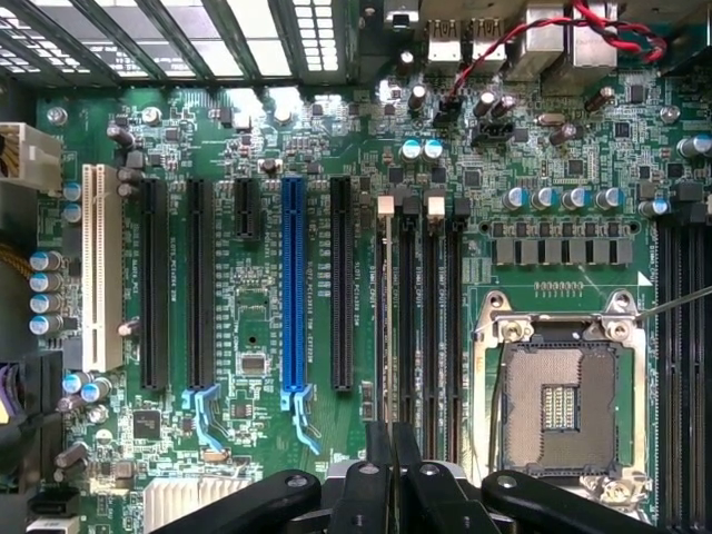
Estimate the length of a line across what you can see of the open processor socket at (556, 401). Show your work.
True size ≈ 7.8 cm
Opposite edges: (471, 402), (646, 400)
Apparent size = √((646 - 471)² + (402 - 400)²) = 175 px
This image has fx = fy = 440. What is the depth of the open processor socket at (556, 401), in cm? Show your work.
Distance = focal length · true size / apparent size = 440 · 7.8 / 175 = 19.6 cm
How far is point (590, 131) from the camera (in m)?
0.192
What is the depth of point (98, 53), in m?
0.168
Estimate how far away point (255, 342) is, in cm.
19.3
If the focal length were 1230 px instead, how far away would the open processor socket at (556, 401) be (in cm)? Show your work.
Distance = focal length · true size / apparent size = 1230 · 7.8 / 175 = 54.8 cm
